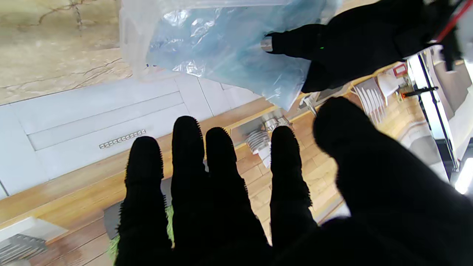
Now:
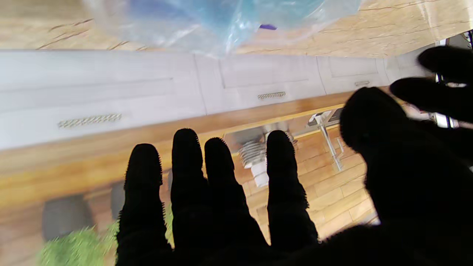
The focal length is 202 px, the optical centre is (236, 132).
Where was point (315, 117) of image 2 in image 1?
[304, 100]
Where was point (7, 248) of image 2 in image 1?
[84, 249]
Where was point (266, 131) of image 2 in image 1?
[265, 120]
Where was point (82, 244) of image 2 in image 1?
hidden
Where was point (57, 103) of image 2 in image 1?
[94, 130]
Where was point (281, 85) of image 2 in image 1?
hidden
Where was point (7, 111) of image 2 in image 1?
[58, 144]
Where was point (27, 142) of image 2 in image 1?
[79, 165]
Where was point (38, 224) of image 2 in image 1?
[102, 227]
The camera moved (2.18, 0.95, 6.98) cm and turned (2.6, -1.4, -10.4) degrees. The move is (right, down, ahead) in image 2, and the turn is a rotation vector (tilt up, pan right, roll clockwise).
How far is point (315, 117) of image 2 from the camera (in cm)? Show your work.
In image 1: (304, 100)
Lens distortion: small
Without the rotation = (304, 100) rotated by (-2.6, 1.4, 10.4) degrees = (313, 122)
Parallax in y = 122 - 117 = 5 px, too small to triangulate
Estimated depth: about 50.9 cm
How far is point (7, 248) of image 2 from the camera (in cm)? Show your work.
In image 1: (84, 249)
Lens distortion: too large to triangulate
Estimated depth: about 24.5 cm
